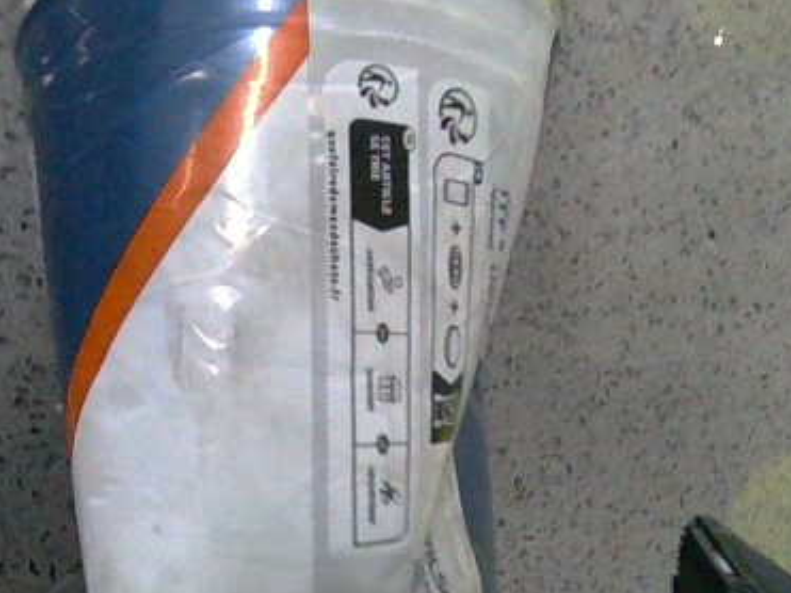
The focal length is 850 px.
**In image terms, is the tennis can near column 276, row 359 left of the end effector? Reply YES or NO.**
YES

